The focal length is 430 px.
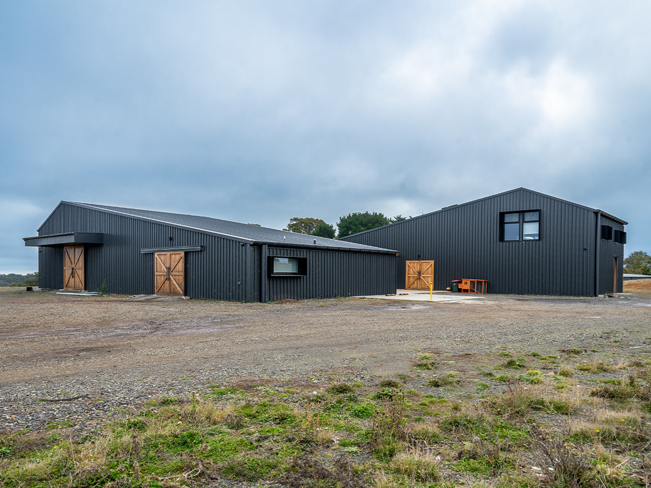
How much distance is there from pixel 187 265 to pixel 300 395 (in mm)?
15603

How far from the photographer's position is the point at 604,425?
134 inches

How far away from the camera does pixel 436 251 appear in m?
28.7

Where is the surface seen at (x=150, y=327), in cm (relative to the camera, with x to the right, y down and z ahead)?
(-400, 190, 984)

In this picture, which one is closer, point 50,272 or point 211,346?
point 211,346

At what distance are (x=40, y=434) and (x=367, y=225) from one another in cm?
5738

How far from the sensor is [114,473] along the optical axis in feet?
8.59

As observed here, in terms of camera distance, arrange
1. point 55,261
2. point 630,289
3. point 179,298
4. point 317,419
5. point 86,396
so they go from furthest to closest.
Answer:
point 630,289, point 55,261, point 179,298, point 86,396, point 317,419

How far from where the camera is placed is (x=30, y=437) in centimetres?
322

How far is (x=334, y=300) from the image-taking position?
62.8 feet

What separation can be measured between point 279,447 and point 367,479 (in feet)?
2.38

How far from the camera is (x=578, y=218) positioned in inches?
944

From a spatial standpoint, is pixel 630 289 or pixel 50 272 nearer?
pixel 50 272

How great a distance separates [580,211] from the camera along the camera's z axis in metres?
24.0

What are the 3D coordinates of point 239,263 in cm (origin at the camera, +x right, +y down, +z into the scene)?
(-342, 79, 1717)

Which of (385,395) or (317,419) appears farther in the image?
(385,395)

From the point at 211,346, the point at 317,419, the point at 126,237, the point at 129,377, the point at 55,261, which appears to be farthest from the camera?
the point at 55,261

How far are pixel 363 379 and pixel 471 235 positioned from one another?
2413 centimetres

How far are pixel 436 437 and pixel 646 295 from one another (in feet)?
97.0

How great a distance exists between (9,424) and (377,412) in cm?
303

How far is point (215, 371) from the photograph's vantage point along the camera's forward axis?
5438 mm

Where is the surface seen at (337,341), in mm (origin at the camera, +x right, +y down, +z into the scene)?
(221, 1770, 7801)

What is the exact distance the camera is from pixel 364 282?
73.5 ft
